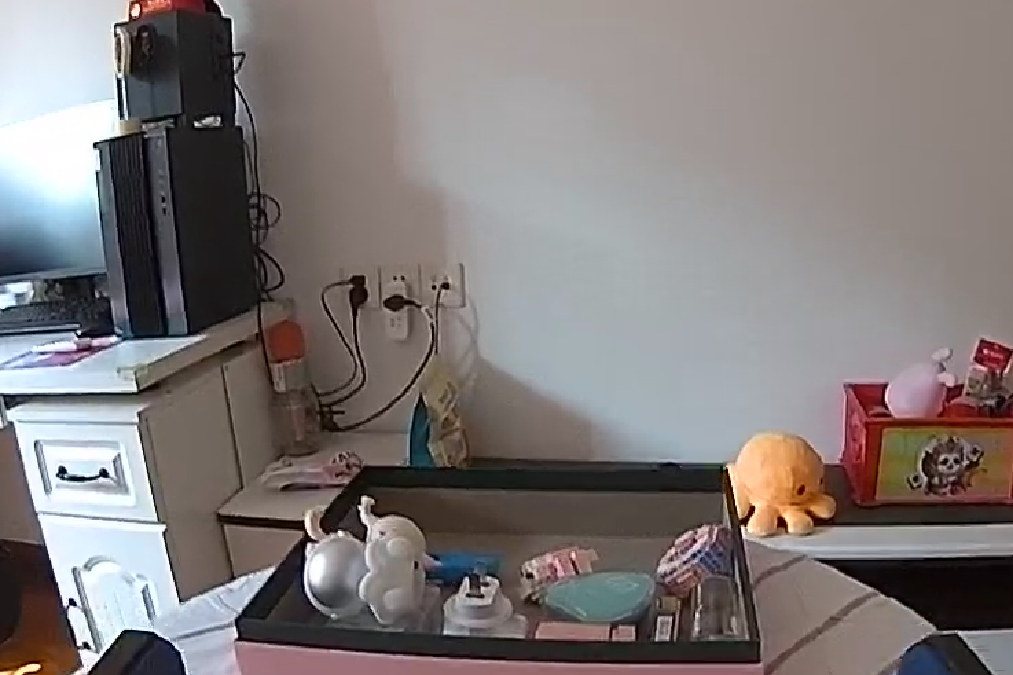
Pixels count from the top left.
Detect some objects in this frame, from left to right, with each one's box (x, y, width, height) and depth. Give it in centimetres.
black computer tower: [98, 124, 160, 214], 133.5 cm
black computer tower: [114, 10, 122, 116], 132.7 cm
white figurine: [302, 507, 65, 113], 46.6 cm
white figurine: [357, 498, 69, 129], 45.1 cm
teal oval case: [542, 571, 115, 55], 48.4 cm
orange octopus plush: [728, 433, 108, 105], 131.6 cm

